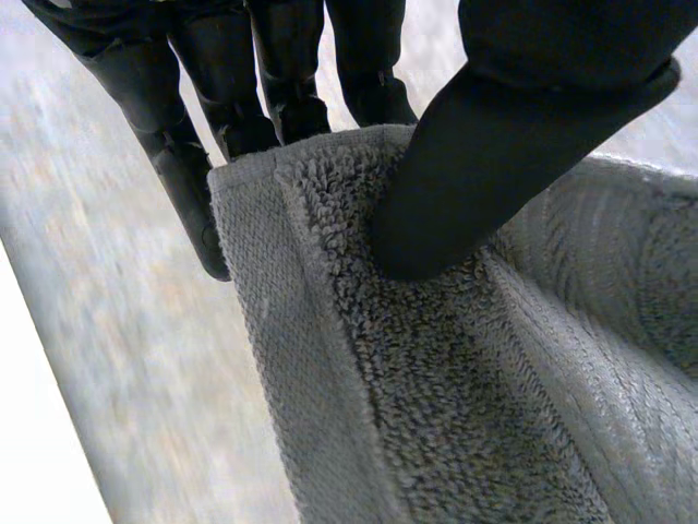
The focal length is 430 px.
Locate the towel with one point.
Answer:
[436,415]

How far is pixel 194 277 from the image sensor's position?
23.13 inches

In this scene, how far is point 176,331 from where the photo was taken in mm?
580

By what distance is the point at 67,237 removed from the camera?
0.579 m

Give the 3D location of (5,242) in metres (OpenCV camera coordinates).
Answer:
(-0.463, -0.031, 0.571)

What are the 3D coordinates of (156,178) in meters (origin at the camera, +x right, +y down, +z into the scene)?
(-0.269, -0.121, 0.593)

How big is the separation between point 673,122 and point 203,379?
0.813m

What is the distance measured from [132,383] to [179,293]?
135 millimetres

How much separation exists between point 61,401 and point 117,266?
186 mm

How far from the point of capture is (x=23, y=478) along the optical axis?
1.592 ft

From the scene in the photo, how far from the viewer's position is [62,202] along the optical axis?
581mm

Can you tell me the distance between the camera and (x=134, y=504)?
0.559 meters

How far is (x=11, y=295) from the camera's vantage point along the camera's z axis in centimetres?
55.7

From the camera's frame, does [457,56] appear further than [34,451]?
Yes

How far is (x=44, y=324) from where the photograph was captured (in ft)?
1.862

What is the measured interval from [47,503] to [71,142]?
0.458 meters
